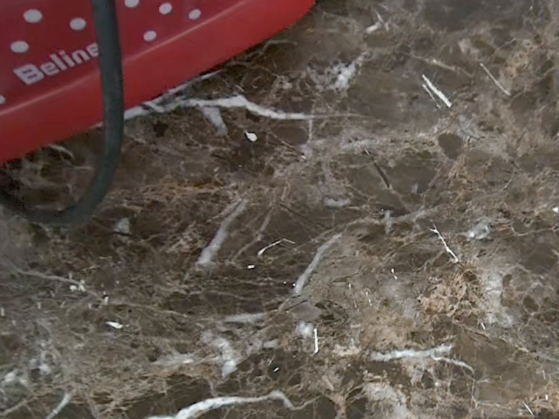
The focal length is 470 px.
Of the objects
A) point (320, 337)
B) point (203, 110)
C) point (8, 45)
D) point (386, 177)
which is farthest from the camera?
point (203, 110)

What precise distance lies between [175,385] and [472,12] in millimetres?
285

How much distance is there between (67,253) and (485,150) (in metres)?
0.245

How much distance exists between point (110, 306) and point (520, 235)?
0.236 m

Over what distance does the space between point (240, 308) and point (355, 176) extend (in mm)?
98

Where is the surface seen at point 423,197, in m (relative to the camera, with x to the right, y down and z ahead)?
(0.088, -0.007, 0.281)

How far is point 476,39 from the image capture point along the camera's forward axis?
30.7cm

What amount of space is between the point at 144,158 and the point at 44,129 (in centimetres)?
4.5

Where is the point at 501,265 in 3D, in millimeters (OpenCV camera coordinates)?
(135, 31, 264)

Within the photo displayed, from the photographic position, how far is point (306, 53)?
31.3cm

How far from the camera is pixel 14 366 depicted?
278 mm

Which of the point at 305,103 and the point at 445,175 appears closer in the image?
the point at 445,175

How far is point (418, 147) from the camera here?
11.42 inches

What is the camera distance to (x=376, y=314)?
0.265 meters

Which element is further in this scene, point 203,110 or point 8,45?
point 203,110

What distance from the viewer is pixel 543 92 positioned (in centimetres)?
29.2

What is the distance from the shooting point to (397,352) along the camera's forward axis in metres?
0.257

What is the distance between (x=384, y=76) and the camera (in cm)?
30.5

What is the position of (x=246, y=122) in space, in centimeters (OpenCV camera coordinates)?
(-1.5, -4.7, 30.4)

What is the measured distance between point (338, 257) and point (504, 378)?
0.392 feet

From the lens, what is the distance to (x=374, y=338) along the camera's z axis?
0.856 ft

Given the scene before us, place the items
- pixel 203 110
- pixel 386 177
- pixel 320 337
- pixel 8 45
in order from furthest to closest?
pixel 203 110 → pixel 386 177 → pixel 320 337 → pixel 8 45
